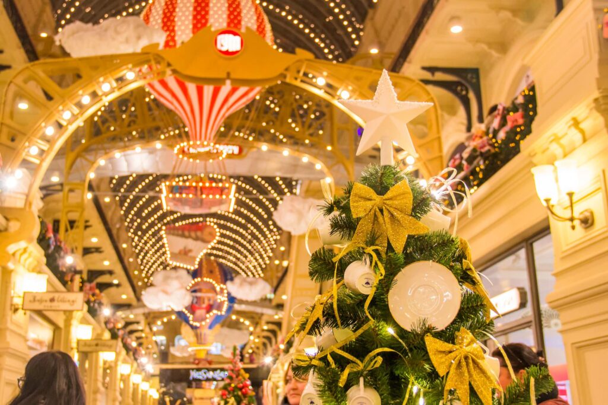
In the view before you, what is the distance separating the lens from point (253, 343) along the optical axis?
4409 cm

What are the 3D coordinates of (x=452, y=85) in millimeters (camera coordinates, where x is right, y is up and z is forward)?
(1974, 1553, 9953)

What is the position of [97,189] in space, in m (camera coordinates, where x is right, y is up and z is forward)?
(-5.27, 0.33, 19.09)

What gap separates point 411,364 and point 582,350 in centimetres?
410

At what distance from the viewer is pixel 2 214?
324 inches

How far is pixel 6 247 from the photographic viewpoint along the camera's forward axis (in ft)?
26.9

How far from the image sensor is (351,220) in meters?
2.40

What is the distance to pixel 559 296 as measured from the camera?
237 inches

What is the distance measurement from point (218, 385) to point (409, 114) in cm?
3796

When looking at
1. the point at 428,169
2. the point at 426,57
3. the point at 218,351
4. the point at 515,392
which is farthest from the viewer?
the point at 218,351

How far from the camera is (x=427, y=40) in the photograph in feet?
29.5

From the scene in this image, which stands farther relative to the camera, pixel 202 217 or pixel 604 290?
pixel 202 217

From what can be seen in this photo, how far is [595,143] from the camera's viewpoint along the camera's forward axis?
18.5 feet

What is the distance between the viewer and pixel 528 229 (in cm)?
757

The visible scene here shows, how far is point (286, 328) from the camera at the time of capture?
1082 inches

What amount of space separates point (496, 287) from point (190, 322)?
2153 cm

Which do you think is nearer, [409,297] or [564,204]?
[409,297]

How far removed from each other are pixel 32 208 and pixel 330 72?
141 inches

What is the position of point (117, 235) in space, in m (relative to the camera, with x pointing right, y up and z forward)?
(-5.84, -1.02, 23.44)

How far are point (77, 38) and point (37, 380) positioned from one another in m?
6.84

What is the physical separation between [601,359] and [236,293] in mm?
17948

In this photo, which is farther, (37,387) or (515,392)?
(37,387)

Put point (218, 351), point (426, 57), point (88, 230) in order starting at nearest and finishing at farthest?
1. point (426, 57)
2. point (88, 230)
3. point (218, 351)
